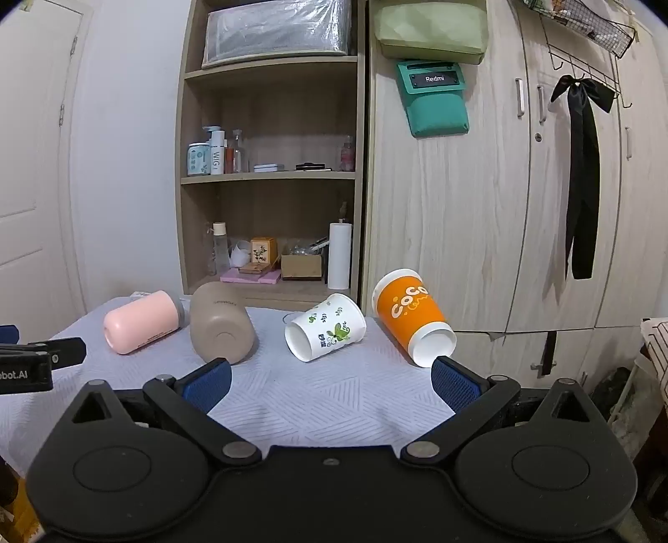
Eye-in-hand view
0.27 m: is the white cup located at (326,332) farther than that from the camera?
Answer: Yes.
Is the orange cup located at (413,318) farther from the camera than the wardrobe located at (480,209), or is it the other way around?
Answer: The wardrobe.
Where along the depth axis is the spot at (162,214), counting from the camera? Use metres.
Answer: 1.112 m.
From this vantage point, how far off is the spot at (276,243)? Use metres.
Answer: 1.024 m.
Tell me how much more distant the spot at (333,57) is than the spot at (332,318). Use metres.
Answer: 0.228 m.
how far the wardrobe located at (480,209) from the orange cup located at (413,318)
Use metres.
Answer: 0.414 m.
